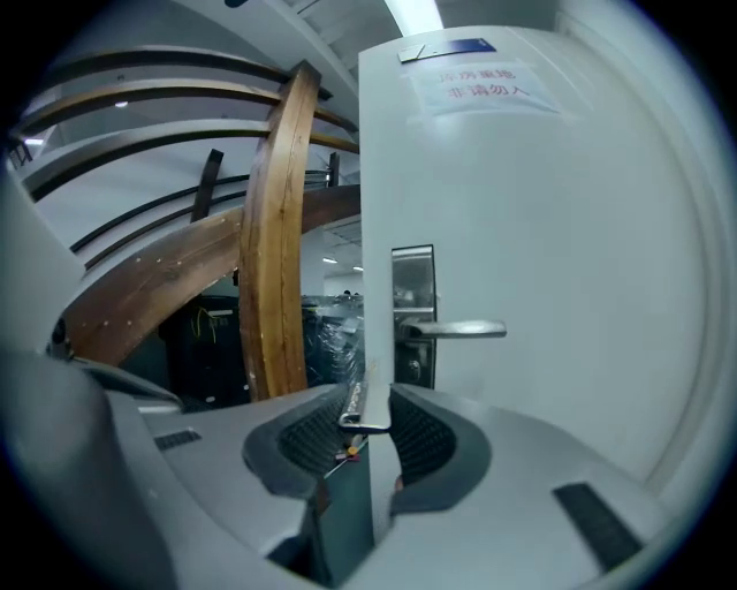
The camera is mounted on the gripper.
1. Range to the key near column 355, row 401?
approximately 9.9 cm
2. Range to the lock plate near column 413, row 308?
approximately 26.3 cm
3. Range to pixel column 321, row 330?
approximately 91.6 cm
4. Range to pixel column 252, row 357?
approximately 44.3 cm
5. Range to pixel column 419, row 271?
approximately 25.9 cm
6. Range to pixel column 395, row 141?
approximately 27.1 cm
